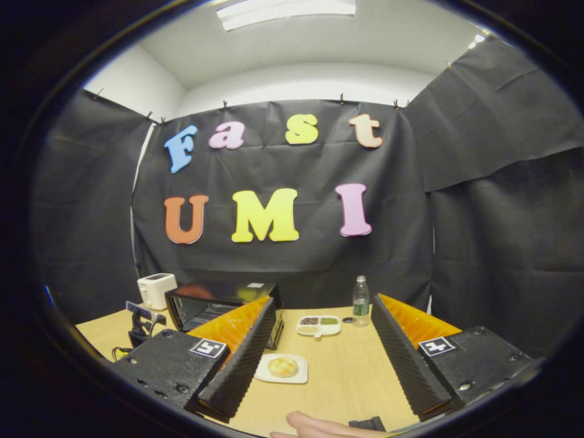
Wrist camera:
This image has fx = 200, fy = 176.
The camera sees the oven at pixel x=216, y=304 at a depth of 467mm.
When the surface at x=263, y=203 and the bun at pixel x=282, y=366 are compared by distance to the camera, the closer is the bun at pixel x=282, y=366.
The distance from the camera to the surface at x=323, y=79 is 1302mm.
The range from the camera to the surface at x=223, y=293 is 539mm.
From the viewpoint of this photo, the surface at x=423, y=162 is 945mm away.
The depth at the surface at x=358, y=188 is 990mm.
The surface at x=326, y=142 is at a depth of 1053mm.
